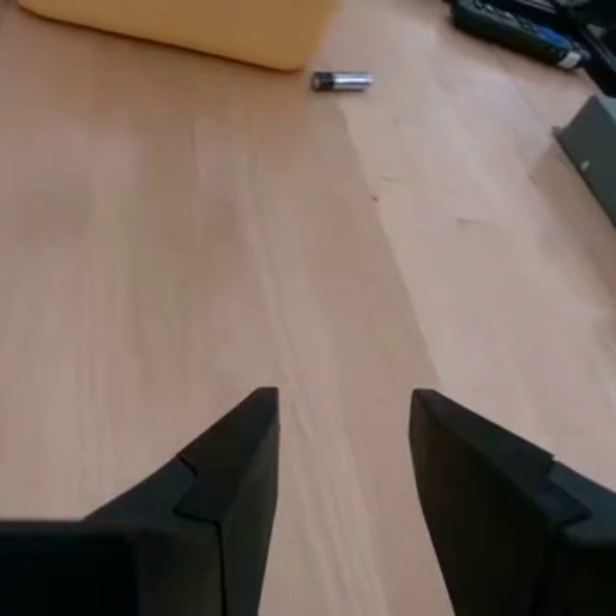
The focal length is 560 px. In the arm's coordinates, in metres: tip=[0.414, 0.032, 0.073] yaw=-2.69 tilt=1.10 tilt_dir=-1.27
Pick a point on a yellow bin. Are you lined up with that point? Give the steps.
Yellow bin: pixel (264, 33)
Going straight down, the gripper lands at: (256, 540)
Error right in the picture ≈ -0.018 m
Error up in the picture ≈ 0.247 m
Picture right, in the arm's axes = (cos(yaw), sin(yaw)) = (cos(-2.69), sin(-2.69)) = (-0.900, -0.436)
Picture up, in the arm's axes = (-sin(yaw), cos(yaw)) = (0.436, -0.900)
Move = error right × picture right + error up × picture up = -0.018 × (-0.900, -0.436) + 0.247 × (0.436, -0.900) = (0.124, -0.214) m
Target = tip + move = (0.414, 0.032) + (0.124, -0.214) = (0.538, -0.182) m
Distance to move = √(0.124² + (-0.214)²) = 0.247 m
Lined up (within 0.02 m)? 0.247 ≥ 0.02, so no
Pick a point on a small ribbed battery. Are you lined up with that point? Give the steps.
Small ribbed battery: pixel (329, 82)
Going straight down, the gripper lands at: (256, 540)
Error right in the picture ≈ 0.029 m
Error up in the picture ≈ 0.270 m
Picture right, in the arm's axes = (cos(yaw), sin(yaw)) = (cos(-2.69), sin(-2.69)) = (-0.900, -0.436)
Picture up, in the arm's axes = (-sin(yaw), cos(yaw)) = (0.436, -0.900)
Move = error right × picture right + error up × picture up = 0.029 × (-0.900, -0.436) + 0.270 × (0.436, -0.900) = (0.092, -0.256) m
Target = tip + move = (0.414, 0.032) + (0.092, -0.256) = (0.506, -0.224) m
Distance to move = √(0.092² + (-0.256)²) = 0.272 m
Lined up (within 0.02 m)? 0.272 ≥ 0.02, so no
